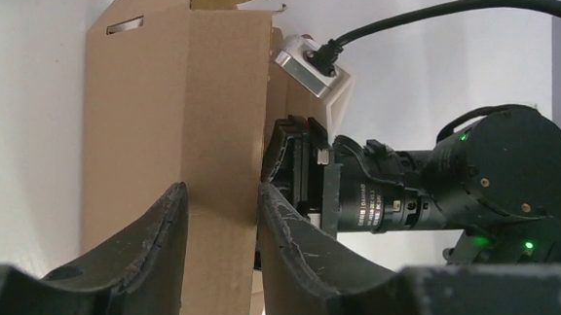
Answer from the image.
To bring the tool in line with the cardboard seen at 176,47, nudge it left.
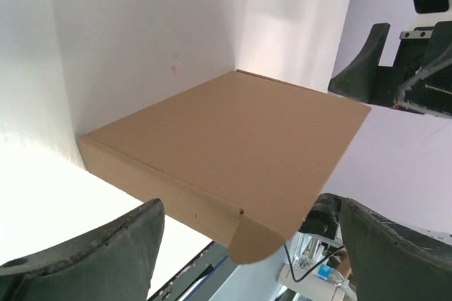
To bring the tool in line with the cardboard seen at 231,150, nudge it left.
